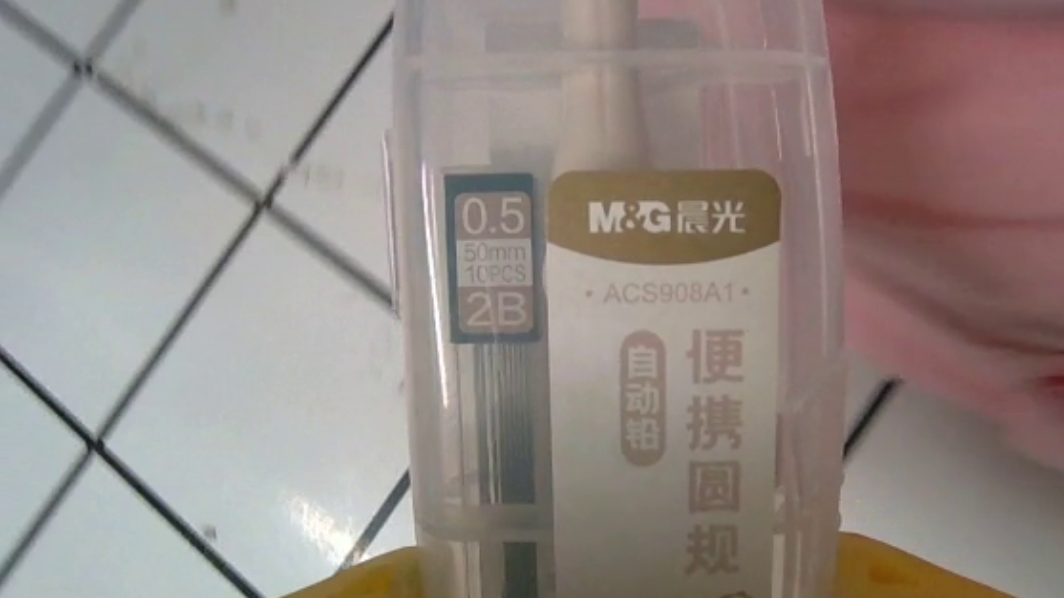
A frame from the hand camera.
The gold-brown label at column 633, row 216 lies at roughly 7 centimeters from the camera.
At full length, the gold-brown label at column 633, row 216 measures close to 2 centimeters.
